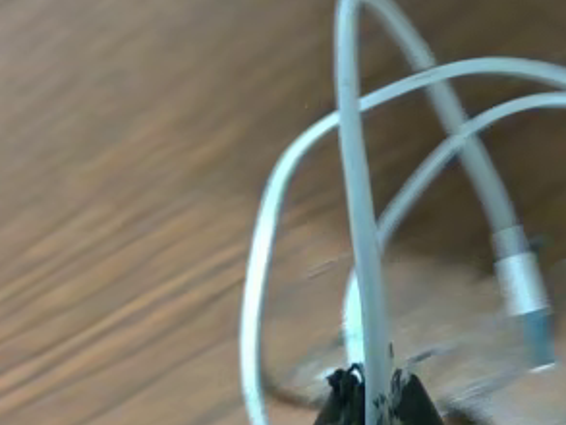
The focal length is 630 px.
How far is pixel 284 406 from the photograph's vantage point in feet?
0.56

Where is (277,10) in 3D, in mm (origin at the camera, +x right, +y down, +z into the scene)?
(-1, -56, 175)

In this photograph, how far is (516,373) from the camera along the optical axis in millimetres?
148

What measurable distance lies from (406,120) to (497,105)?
0.077 ft

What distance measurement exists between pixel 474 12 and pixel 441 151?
0.04 m

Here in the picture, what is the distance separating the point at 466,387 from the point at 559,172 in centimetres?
5.8

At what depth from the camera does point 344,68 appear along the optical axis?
166mm

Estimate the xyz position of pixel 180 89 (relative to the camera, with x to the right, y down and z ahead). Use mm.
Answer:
(-29, -36, 186)

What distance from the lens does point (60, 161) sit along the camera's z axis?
0.20 metres

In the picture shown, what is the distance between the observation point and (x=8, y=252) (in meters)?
0.21

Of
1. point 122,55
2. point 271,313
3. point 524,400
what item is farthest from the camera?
point 122,55

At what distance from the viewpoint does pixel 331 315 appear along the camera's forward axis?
0.17 m

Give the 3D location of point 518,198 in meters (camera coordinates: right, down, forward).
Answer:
(0.058, -0.004, 0.149)

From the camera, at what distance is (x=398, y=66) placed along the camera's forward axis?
16.1 cm

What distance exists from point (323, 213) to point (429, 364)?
0.157 feet

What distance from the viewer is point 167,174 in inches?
7.37

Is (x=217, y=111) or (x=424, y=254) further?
(x=217, y=111)

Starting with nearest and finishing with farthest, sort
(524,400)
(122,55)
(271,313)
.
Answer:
(524,400) → (271,313) → (122,55)

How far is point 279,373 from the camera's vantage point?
17.2 centimetres

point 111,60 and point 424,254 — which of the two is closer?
point 424,254

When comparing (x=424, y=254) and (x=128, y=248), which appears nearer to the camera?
(x=424, y=254)

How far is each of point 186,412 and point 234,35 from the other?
10.8cm

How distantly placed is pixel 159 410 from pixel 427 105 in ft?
0.38
